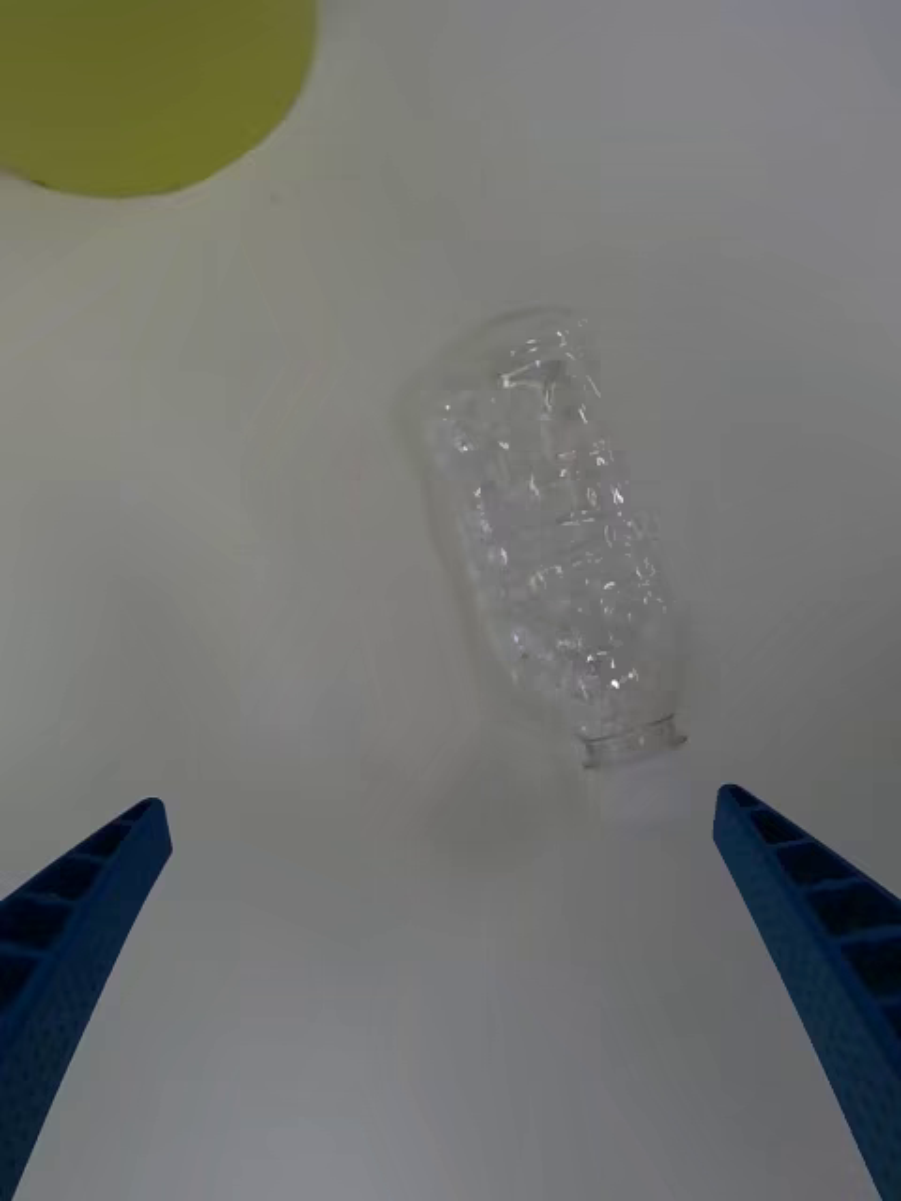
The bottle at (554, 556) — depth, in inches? Roughly 10.5 inches from the viewpoint.
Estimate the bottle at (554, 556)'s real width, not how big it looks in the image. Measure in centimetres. 6.6 centimetres
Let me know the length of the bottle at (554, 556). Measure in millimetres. I'd say 168 millimetres.
